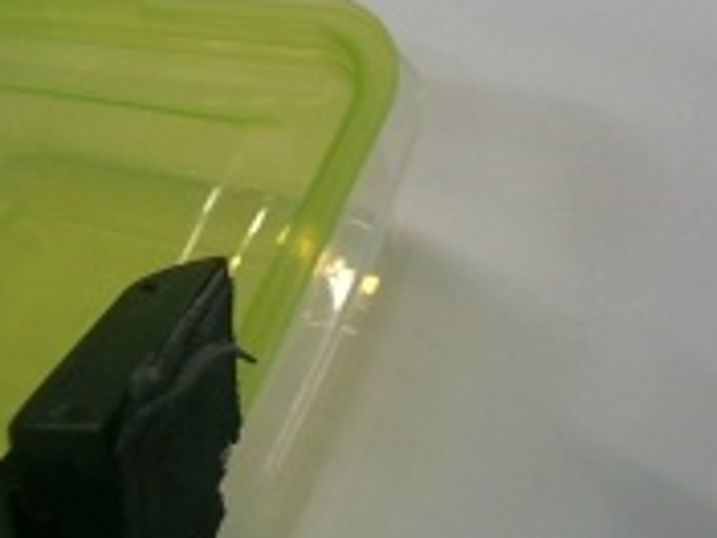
Query: Camera distance of the spot at pixel x=478, y=328?
Result: roughly 17.1 centimetres
Query: Camera distance of the spot at pixel x=417, y=193?
Result: roughly 19.2 centimetres
Query: Camera distance of the spot at pixel x=604, y=409?
Result: roughly 15.4 centimetres
Query: Camera distance of the spot at pixel x=556, y=177?
Result: roughly 18.2 centimetres
Query: Camera distance of the spot at pixel x=409, y=156?
Result: roughly 19.7 centimetres
Query: Camera distance of the spot at pixel x=666, y=238?
Result: roughly 16.6 centimetres
Query: How far away does the spot at pixel x=580, y=336 sit from the point where this was shot?
Result: roughly 16.2 centimetres
